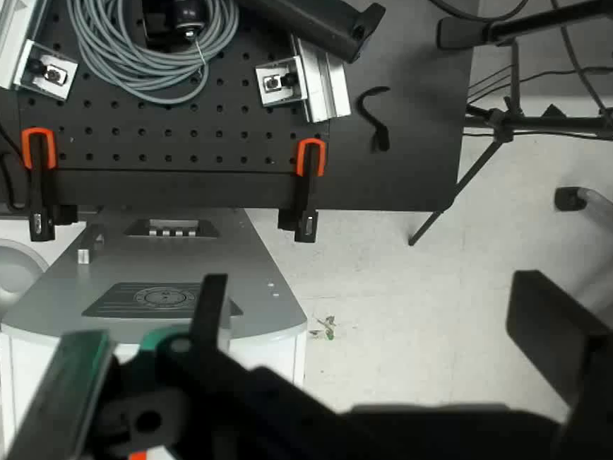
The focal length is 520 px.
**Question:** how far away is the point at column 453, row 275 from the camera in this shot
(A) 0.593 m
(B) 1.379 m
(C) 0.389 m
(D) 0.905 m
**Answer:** (B) 1.379 m

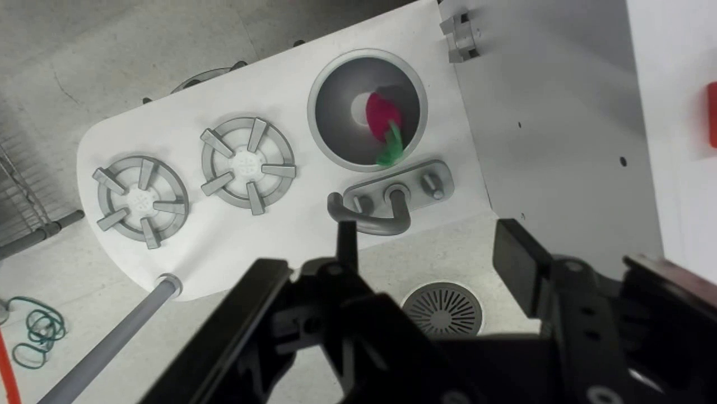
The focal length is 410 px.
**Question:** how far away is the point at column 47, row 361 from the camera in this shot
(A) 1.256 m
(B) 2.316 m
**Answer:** (A) 1.256 m

